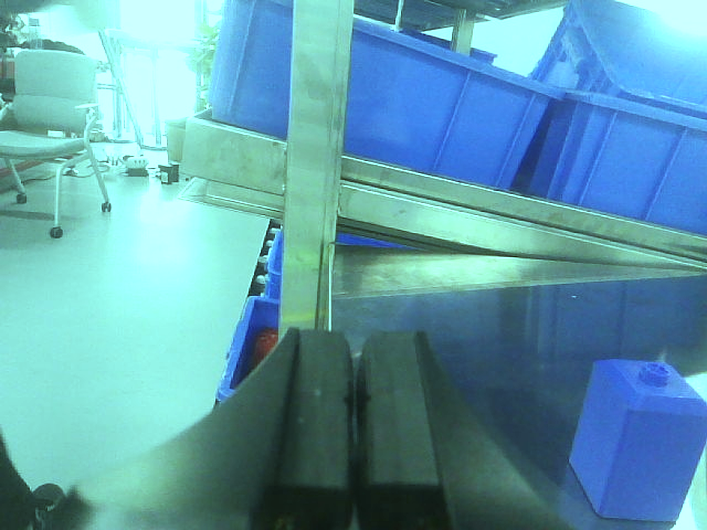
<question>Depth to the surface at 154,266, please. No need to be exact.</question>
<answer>88 in</answer>
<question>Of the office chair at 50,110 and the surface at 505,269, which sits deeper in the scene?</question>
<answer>the office chair at 50,110</answer>
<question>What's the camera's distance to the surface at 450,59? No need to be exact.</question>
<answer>28 in</answer>
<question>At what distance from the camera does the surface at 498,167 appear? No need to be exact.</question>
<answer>30 in</answer>
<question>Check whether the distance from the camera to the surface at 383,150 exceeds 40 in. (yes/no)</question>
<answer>no</answer>
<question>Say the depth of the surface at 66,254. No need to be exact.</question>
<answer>88 in</answer>
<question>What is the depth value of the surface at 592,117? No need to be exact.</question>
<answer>28 in</answer>
